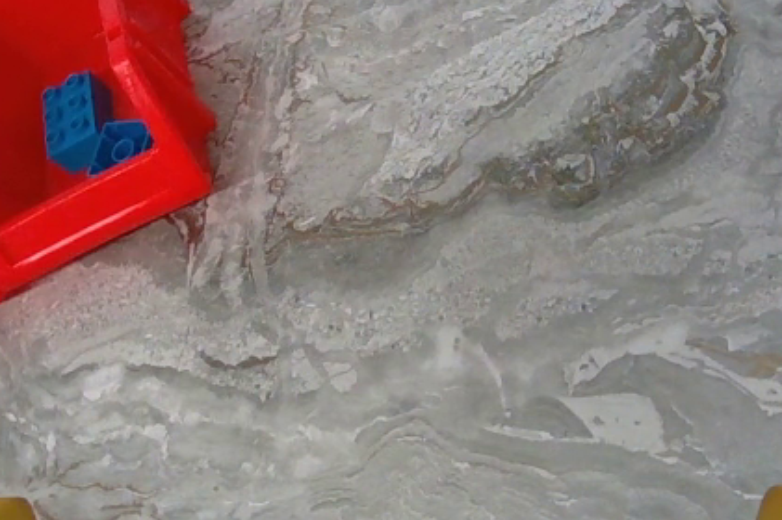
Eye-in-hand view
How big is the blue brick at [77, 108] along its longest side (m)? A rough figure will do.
0.05 meters
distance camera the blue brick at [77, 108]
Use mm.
387 millimeters
